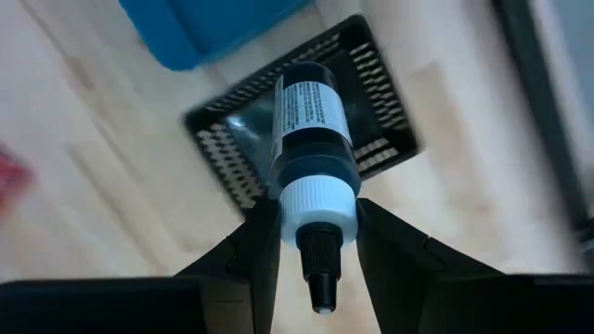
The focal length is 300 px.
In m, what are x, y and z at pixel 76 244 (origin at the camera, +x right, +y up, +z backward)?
(-0.238, -0.087, -0.324)

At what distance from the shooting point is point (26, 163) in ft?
0.98

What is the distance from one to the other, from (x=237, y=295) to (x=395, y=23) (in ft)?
0.88

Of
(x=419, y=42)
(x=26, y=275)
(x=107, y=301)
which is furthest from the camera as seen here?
(x=26, y=275)

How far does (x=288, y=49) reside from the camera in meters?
0.27

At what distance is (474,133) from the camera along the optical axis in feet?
0.92

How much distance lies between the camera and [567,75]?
0.844 feet

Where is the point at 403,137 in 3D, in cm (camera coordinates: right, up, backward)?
(8.5, 2.1, -23.9)

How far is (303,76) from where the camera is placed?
145 millimetres

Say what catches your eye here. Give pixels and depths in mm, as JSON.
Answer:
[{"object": "black basket", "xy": [373, 94], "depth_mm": 257}]

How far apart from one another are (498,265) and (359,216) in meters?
0.31

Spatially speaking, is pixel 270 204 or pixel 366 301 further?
pixel 366 301

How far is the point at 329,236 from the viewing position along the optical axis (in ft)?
0.30

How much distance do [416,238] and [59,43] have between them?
335 mm

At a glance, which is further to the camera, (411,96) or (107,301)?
(411,96)

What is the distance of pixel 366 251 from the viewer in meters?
0.09

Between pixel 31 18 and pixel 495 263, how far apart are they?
50.6cm

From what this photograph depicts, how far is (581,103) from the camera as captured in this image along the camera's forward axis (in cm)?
26.6
